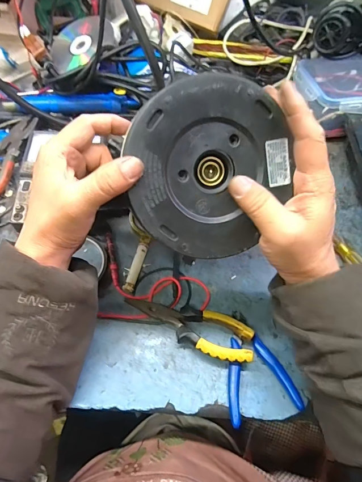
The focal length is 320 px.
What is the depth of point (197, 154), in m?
0.272
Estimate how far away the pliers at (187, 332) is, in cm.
38.8
